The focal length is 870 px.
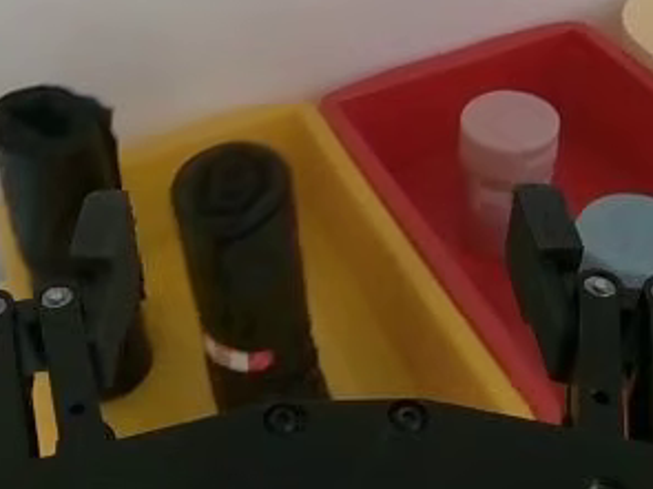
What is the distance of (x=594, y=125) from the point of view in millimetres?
548

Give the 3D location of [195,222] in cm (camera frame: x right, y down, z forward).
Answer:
(-4.3, -0.8, 28.9)

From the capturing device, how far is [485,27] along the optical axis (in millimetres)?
515

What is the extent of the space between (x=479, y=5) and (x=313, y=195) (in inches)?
5.88

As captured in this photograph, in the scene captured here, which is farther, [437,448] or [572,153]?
[572,153]

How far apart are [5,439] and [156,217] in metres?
0.357

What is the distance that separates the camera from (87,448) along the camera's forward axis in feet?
0.385

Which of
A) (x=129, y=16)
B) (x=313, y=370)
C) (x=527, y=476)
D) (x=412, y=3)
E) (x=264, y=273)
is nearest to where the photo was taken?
(x=527, y=476)

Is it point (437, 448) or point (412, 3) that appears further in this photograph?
point (412, 3)

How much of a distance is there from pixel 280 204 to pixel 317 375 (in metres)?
0.099

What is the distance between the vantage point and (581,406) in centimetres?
13.8

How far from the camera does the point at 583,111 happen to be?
21.80 inches

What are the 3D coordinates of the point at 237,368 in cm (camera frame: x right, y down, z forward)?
(-3.3, 4.6, 33.4)

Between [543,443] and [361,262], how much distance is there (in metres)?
0.328

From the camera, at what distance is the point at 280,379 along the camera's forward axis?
1.123 feet

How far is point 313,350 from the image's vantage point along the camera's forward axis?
354 millimetres

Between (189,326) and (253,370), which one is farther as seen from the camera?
(189,326)

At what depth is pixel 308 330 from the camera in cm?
34.4

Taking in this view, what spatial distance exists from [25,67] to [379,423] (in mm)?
344

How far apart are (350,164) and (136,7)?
0.138 meters

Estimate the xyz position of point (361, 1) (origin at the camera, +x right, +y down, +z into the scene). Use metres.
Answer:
(0.019, -0.133, 0.467)

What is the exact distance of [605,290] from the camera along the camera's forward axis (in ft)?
0.498

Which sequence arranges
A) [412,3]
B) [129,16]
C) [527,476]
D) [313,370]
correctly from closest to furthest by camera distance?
[527,476] < [313,370] < [129,16] < [412,3]
